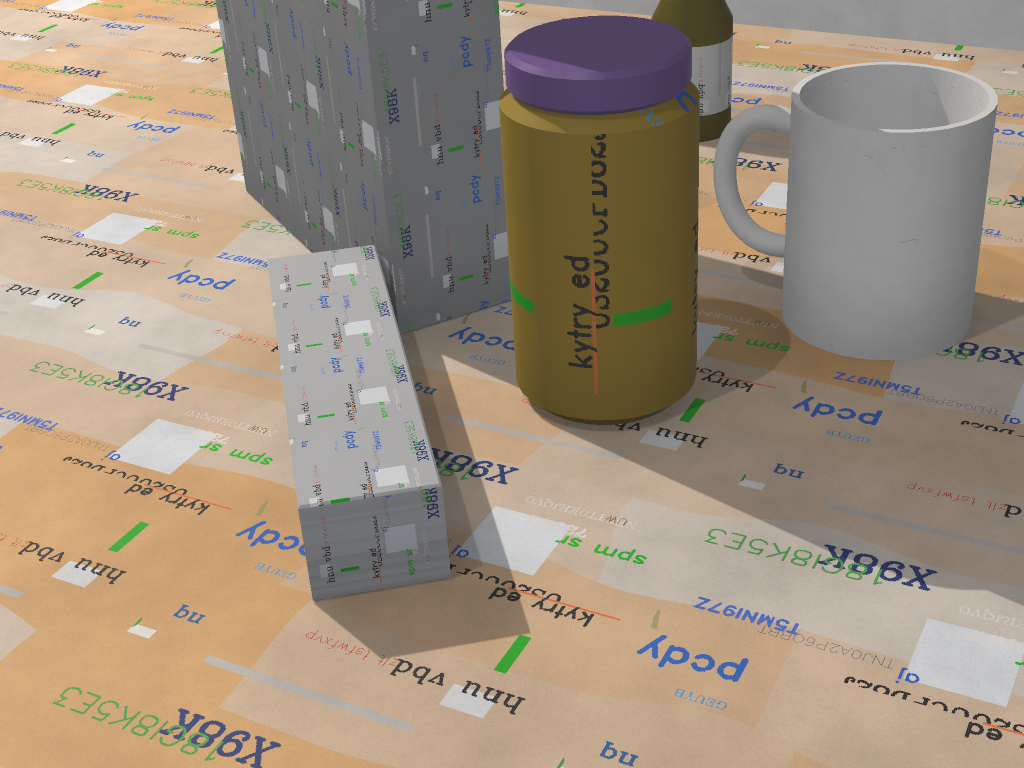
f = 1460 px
**Question:** Which is farther out, the box at x=355, y=428 or the point at x=330, y=243? Answer in a sentence.
**Answer:** Between the box at x=355, y=428 and the point at x=330, y=243, the one lying at greater depth is the point at x=330, y=243.

**Question:** Depth order question: does the point at x=157, y=346 come after the point at x=628, y=173 going away from the camera?
**Answer:** yes

**Question:** Find the distance between the box at x=355, y=428 and the jar at x=602, y=215. [inches] A rough figure will do. Answer in a sentence.
**Answer:** As the crow flies, the box at x=355, y=428 to the jar at x=602, y=215 is 4 in.

**Question:** What's the camera's distance to the mug at x=874, y=205 (inches)? A rough figure will do. Answer in a sentence.
**Answer:** The estimated depth of the mug at x=874, y=205 from the camera is 22 in.

**Question:** What depth would a depth sensor at the camera report for the point at x=557, y=209 (inches)? A rough figure will do. Answer in a sentence.
**Answer:** The point at x=557, y=209 appears at a camera distance of 20 in.

**Question:** Say the depth of the jar at x=602, y=215. [inches] A rough figure will do. Answer in a sentence.
**Answer:** The distance between the lens and the jar at x=602, y=215 is 20 in.

**Question:** Can you tell how far the point at x=338, y=688 is from the camera (inches)? A rough figure will do. Answer in a sentence.
**Answer:** Seen from the camera, the point at x=338, y=688 lies at a depth of 17 in.

**Question:** dist the mug at x=874, y=205 to the point at x=330, y=243 (inches)? A rough figure will do. Answer in a sentence.
**Answer:** Measured in 3D, the distance from the mug at x=874, y=205 to the point at x=330, y=243 is 10 in.

